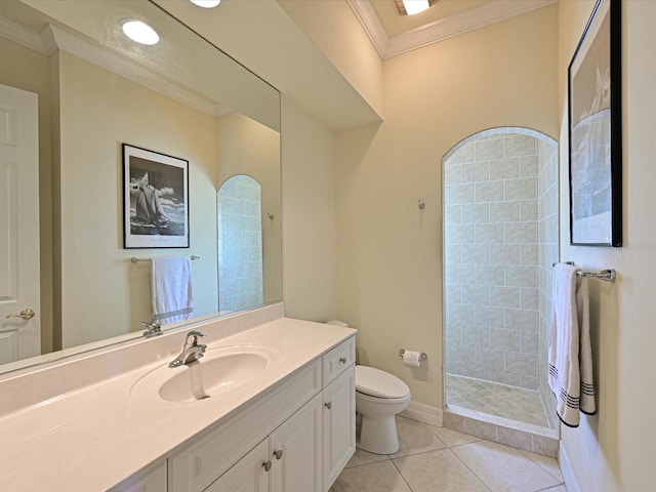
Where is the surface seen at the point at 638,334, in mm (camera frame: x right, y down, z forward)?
(855, 244, 812)

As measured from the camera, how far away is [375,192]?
93.9 inches

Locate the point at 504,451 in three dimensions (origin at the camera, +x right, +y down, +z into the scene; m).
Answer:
(1.12, 1.30, 1.86)

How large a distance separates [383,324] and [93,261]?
1921 millimetres

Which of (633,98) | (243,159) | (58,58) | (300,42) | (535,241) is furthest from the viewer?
(535,241)

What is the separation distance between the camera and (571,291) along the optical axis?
3.69ft

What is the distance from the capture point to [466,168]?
9.68ft

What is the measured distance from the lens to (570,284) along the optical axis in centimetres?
113

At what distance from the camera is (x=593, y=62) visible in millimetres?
1089

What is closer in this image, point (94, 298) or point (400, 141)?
point (94, 298)

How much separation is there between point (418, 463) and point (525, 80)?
2.48 metres

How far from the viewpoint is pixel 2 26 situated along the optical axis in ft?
2.93

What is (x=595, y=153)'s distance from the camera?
1.07 m

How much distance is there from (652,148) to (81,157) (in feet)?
5.66

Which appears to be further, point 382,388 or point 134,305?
point 382,388

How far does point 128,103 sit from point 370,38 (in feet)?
5.54

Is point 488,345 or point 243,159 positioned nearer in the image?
point 243,159

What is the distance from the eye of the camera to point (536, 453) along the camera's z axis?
71.9 inches

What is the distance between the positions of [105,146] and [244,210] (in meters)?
0.75

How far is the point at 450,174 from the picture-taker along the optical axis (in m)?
3.03

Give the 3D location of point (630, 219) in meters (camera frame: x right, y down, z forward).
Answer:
(0.87, -0.07, 0.84)

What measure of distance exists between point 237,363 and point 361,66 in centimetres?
195

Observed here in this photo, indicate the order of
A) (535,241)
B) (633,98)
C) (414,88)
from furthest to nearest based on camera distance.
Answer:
(535,241)
(414,88)
(633,98)
